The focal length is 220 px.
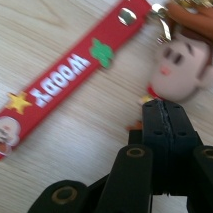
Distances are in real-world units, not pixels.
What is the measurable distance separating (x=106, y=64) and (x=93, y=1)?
3.4cm

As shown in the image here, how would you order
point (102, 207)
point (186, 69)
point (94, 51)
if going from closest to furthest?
point (102, 207), point (186, 69), point (94, 51)

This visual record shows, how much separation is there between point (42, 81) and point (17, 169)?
0.167ft

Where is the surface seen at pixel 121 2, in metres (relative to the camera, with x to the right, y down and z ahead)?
(0.008, -0.053, 0.112)

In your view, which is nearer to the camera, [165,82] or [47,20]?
[165,82]

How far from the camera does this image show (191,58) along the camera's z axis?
0.089 meters

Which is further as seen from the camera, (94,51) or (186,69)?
(94,51)

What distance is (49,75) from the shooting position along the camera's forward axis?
0.115 m

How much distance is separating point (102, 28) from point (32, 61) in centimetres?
4.1

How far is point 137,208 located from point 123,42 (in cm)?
8.7

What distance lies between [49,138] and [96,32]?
6.2 centimetres

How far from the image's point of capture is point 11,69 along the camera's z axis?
0.123 meters

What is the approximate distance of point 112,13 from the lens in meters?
0.112

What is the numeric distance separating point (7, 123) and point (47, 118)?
1.9cm

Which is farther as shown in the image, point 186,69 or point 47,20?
point 47,20

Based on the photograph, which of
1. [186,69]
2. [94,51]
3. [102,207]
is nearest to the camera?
[102,207]

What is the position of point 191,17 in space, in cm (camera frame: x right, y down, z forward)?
(3.4, -3.6, 8.4)

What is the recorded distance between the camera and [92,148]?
0.122 meters

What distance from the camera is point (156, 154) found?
7.5cm

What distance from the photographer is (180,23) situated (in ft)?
0.293

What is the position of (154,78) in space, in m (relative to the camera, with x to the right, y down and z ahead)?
(0.022, -0.013, 0.100)

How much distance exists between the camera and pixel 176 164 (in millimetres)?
74

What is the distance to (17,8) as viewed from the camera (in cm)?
12.1
